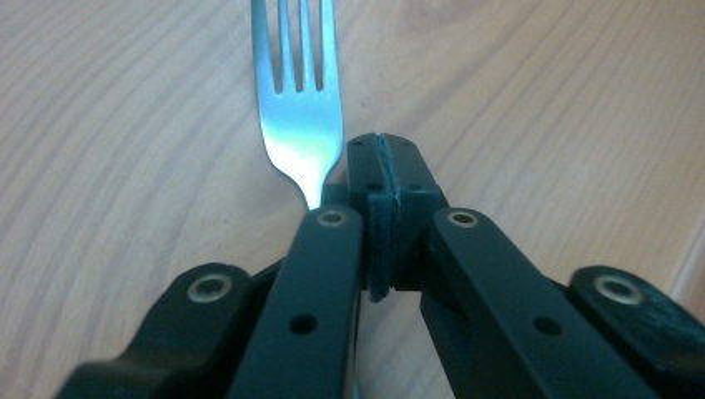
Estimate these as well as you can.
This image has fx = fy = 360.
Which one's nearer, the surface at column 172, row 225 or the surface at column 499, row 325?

surface at column 499, row 325

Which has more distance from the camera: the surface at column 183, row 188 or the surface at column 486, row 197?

surface at column 486, row 197

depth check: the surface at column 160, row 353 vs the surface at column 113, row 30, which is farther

surface at column 113, row 30

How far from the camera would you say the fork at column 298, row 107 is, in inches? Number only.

4.1

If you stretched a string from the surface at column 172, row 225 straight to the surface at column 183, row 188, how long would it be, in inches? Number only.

0.4

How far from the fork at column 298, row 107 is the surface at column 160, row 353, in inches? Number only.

2.9

